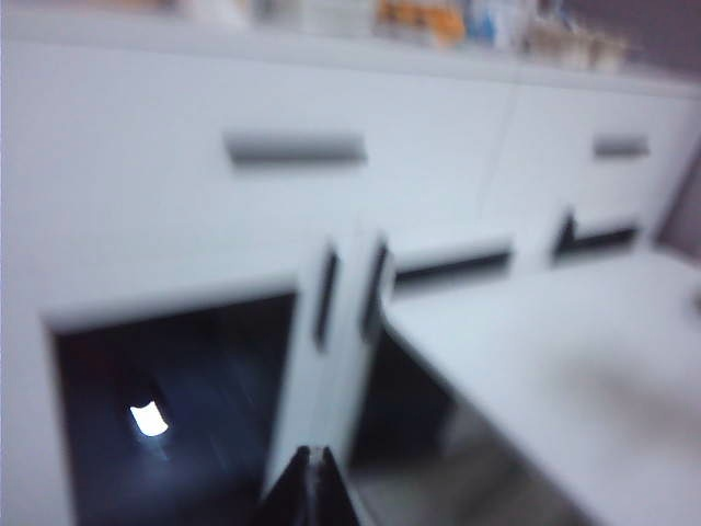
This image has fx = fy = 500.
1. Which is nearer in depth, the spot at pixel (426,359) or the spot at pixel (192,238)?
The spot at pixel (192,238).
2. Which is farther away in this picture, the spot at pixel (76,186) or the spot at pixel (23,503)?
The spot at pixel (23,503).
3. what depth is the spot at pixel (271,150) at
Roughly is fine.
48 cm.
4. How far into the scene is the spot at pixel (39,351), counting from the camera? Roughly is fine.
46 cm.
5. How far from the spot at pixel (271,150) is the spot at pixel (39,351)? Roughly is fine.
28 cm.
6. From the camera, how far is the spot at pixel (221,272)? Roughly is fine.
52 cm.
